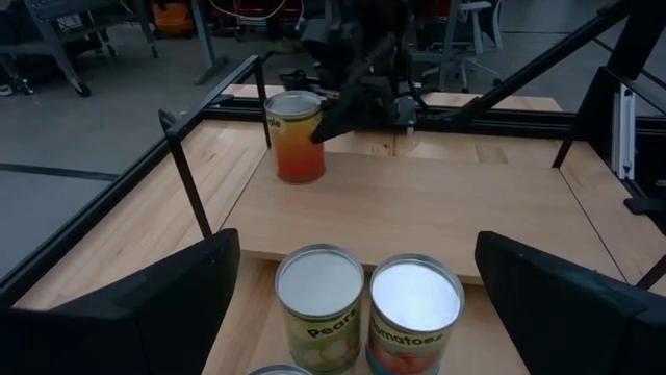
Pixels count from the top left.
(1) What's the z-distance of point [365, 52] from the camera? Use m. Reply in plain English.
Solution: Measured from the camera, point [365, 52] is 0.42 m away.
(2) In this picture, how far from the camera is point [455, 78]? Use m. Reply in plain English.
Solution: Relative to the camera, point [455, 78] sits at a depth of 2.92 m.
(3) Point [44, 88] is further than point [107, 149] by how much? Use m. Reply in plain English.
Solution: Behind point [107, 149], at a greater camera distance, sits point [44, 88], by 0.94 m.
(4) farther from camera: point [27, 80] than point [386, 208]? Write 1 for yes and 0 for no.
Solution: 1
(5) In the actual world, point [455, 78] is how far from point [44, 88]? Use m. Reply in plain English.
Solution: Point [455, 78] and point [44, 88] are 3.88 m apart.
